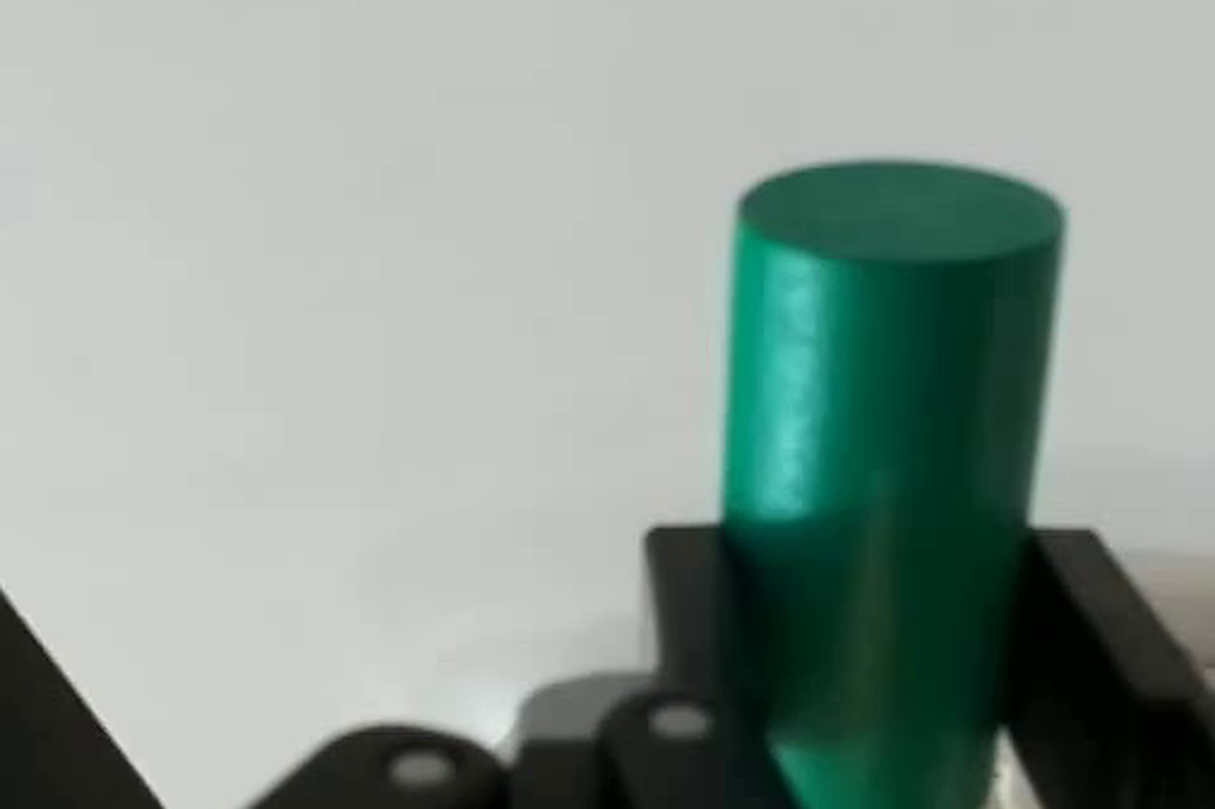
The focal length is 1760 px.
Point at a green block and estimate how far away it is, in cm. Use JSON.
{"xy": [889, 342], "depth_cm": 14.5}
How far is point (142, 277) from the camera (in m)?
0.40
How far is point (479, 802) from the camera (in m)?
0.12
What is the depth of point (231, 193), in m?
0.38
